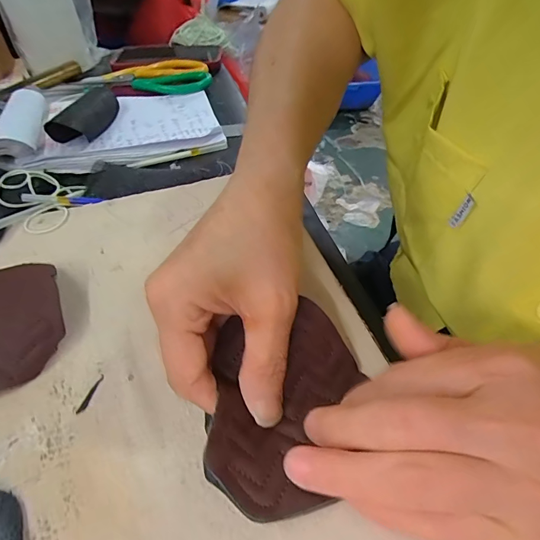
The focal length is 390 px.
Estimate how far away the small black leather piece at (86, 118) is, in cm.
41.9
